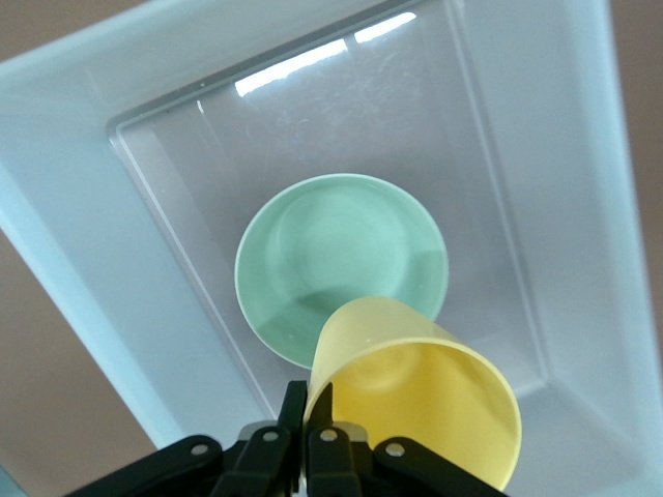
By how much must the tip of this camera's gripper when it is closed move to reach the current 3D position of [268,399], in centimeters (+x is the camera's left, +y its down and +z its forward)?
(4.0, 4.9, 14.1)

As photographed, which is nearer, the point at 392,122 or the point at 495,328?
the point at 392,122

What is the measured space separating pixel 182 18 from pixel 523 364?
31.8 centimetres

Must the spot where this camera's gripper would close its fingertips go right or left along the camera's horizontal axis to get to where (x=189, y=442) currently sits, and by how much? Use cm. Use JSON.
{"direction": "left", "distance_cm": 3.0}

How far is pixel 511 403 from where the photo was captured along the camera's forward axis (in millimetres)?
144

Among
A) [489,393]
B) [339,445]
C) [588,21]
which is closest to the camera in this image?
[339,445]

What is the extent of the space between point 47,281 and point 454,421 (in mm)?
187

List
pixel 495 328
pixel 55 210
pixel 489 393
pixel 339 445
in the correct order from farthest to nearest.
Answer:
pixel 495 328
pixel 55 210
pixel 489 393
pixel 339 445

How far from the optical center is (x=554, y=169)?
0.26 m

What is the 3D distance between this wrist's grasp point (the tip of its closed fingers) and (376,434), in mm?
50

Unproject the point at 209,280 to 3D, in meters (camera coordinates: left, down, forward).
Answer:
(0.085, 0.018, 0.273)

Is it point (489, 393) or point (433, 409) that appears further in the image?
point (433, 409)

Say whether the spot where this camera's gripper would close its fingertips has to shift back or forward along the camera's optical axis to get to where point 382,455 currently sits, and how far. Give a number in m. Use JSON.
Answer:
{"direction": "back", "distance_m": 0.057}

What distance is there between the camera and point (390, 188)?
250 millimetres

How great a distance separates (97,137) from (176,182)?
0.159 feet

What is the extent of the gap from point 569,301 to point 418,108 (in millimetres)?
179

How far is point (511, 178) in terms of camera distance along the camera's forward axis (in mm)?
265

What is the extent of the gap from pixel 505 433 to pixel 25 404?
0.33 m

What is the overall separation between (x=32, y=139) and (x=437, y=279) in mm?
228

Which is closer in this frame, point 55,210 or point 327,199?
point 55,210

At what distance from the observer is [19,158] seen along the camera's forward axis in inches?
6.75

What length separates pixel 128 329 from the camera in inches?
8.23

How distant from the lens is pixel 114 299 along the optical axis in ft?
0.67

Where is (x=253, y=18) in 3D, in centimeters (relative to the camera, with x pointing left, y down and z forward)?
(3.8, -10.9, 18.5)

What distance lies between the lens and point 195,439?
112 millimetres

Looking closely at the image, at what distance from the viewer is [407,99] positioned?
245mm

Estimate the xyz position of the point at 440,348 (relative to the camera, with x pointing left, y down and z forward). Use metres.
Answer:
(-0.052, 0.047, 0.197)
